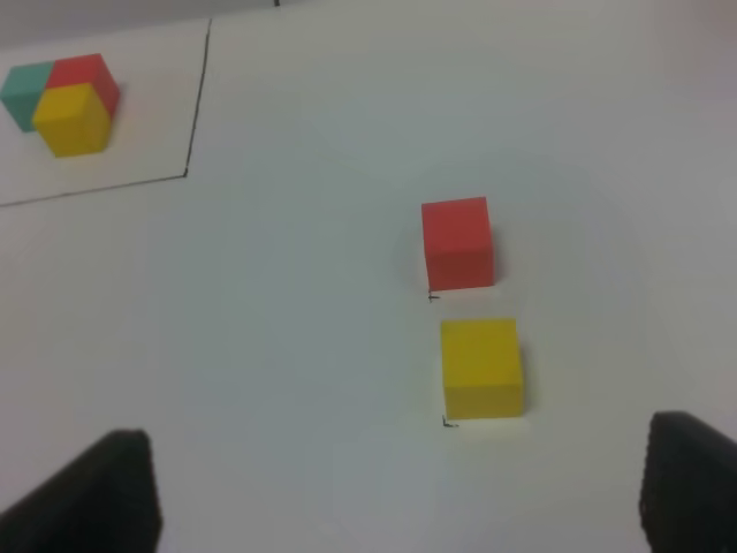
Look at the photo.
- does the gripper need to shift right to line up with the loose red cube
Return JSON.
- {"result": true}
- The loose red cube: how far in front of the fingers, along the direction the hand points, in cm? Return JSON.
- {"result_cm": 28.6}
